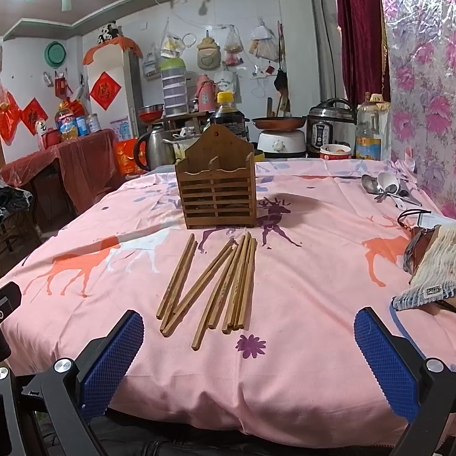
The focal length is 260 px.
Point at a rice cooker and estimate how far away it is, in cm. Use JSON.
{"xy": [331, 123], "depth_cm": 99.6}
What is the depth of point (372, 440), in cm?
17.7
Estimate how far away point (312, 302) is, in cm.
30.3
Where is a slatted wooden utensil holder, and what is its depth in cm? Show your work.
Pixel: (215, 175)
Edges: (176, 177), (255, 174)
Apparent size = sqrt((255 - 176)^2 + (177 - 174)^2) = 79 px
Actual size ≈ 15.1 cm
Distance from the camera = focal length * actual size / apparent size = 260 * 15.1 / 79 = 49.7 cm
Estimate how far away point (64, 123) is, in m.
1.47
